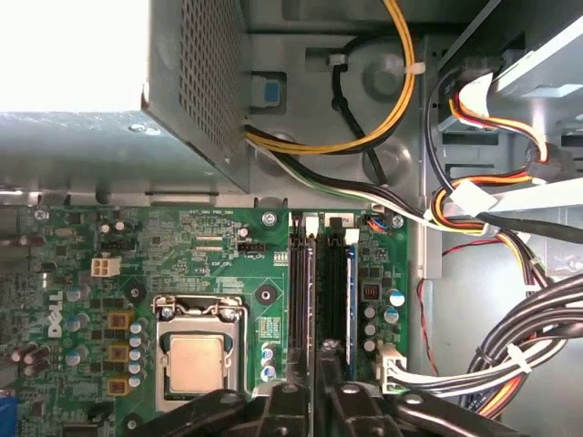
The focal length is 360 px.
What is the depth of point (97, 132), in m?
0.082
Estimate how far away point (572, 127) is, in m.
0.198
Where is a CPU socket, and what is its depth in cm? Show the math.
Location: (201, 330)
Edge pixels: (156, 353), (247, 350)
Apparent span = √((247 - 156)² + (353 - 350)²) = 91 px
Physical span ≈ 5.0 cm
Distance from the camera = focal length · physical span / apparent span = 360 · 5.0 / 91 = 19.8 cm
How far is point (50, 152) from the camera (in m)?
0.106
